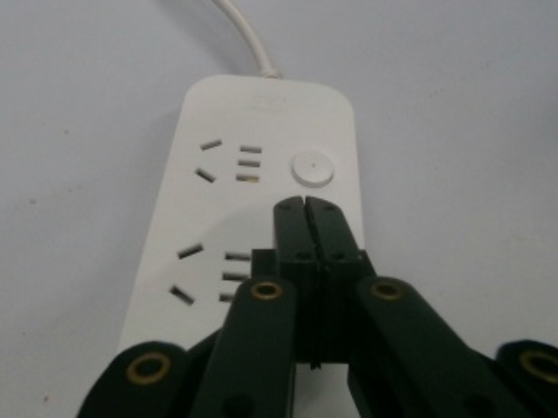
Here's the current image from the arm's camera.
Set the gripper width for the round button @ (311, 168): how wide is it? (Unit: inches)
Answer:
0.6 in.
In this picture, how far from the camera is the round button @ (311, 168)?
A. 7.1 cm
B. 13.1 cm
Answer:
B
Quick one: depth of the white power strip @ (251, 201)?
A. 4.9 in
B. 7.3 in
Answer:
A
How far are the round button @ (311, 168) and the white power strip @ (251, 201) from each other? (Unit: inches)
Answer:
1.0 in.
